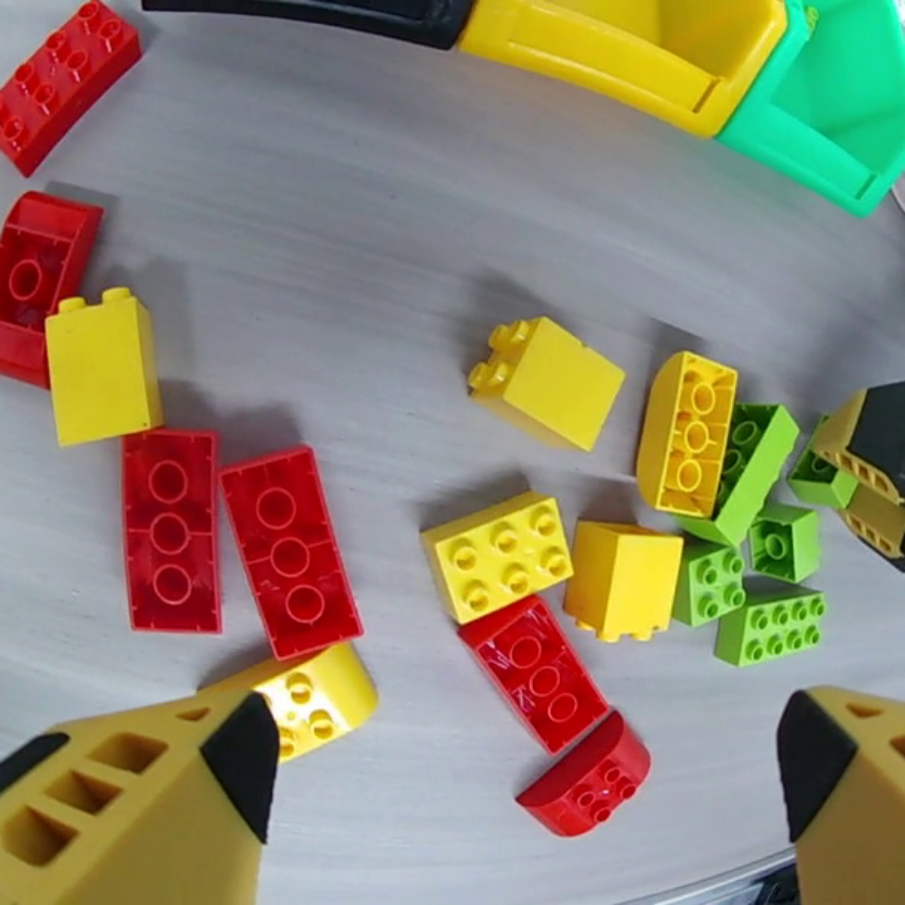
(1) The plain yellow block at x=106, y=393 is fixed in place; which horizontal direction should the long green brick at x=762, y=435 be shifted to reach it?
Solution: Left.
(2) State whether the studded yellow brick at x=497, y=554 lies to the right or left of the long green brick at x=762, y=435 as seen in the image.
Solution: Left.
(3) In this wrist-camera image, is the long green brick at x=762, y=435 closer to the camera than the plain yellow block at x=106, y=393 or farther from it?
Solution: Farther.
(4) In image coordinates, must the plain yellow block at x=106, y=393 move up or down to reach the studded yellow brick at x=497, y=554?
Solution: Down.
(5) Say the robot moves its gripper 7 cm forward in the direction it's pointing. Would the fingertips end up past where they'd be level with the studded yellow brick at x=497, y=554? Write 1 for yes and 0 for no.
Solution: 0
